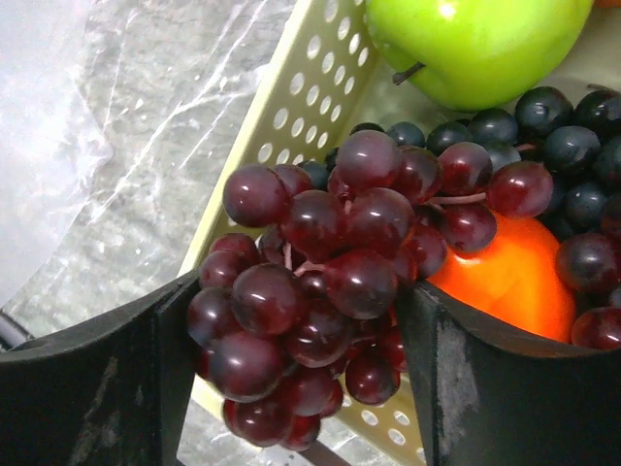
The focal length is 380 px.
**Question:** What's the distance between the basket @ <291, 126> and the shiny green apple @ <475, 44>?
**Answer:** 7.6 centimetres

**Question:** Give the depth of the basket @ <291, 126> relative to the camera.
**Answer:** 16.2 centimetres

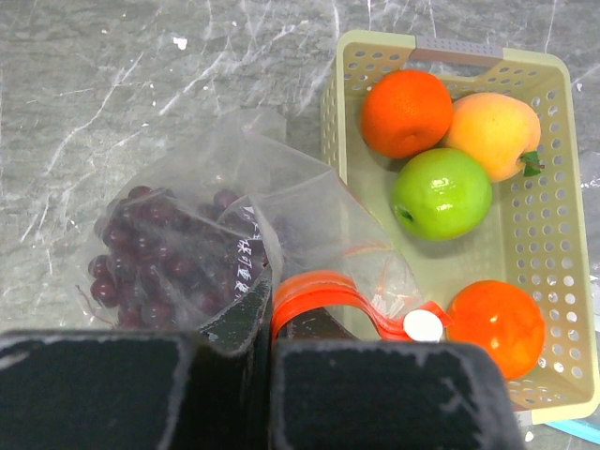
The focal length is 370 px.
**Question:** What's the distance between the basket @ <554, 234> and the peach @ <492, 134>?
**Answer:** 10.4 centimetres

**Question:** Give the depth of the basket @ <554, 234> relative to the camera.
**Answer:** 31.5 centimetres

